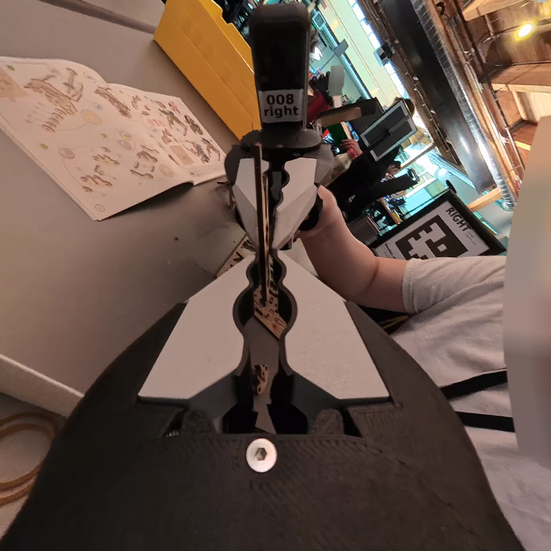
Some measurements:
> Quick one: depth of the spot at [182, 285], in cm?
22.5 cm
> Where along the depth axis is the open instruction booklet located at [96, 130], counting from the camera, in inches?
8.8 in
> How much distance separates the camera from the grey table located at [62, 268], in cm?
15.8 cm
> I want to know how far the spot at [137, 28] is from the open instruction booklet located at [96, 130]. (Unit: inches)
14.7 in
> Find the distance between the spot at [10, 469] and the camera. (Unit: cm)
10.4 cm
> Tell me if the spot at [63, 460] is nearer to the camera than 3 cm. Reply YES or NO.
NO
